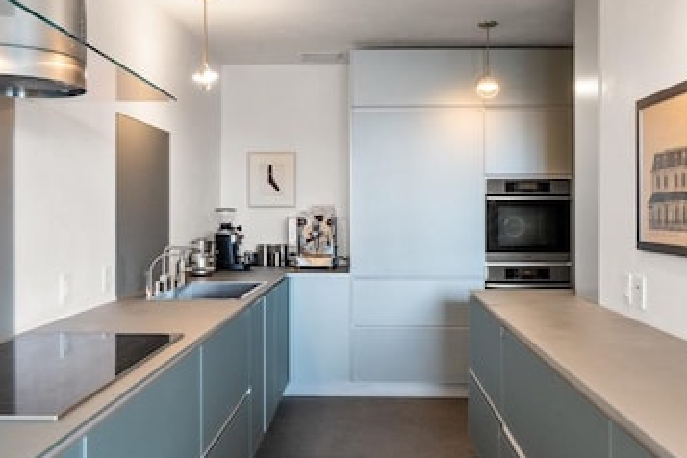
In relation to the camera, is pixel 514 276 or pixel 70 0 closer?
pixel 70 0

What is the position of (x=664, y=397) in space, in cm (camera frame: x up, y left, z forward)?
(-38, -73, 146)

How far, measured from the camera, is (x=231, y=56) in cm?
491

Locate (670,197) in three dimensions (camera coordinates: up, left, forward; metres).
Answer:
(0.11, -1.12, 2.21)

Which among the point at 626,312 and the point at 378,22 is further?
the point at 378,22

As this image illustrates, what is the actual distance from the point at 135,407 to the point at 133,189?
74.3 inches

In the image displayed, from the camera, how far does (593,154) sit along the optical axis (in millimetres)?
3001

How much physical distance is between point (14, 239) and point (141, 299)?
1.07 m

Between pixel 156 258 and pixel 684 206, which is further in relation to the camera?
pixel 156 258

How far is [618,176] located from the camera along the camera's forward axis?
271 cm

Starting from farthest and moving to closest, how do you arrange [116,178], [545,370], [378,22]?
[378,22] > [116,178] > [545,370]

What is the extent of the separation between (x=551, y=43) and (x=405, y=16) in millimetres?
1210

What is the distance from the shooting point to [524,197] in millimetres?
4514

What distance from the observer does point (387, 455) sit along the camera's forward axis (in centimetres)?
356

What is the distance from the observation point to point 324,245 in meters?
5.02

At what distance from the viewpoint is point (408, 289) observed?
4.57 m

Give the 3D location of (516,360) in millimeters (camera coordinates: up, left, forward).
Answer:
(-486, -639, 2386)

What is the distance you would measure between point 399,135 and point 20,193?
284 centimetres

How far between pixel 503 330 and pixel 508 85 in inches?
94.6

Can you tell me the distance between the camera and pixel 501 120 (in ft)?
14.8

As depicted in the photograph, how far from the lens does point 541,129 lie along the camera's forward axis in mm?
4509

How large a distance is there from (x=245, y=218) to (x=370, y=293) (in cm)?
128

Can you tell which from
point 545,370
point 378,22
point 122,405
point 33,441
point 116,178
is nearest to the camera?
point 33,441
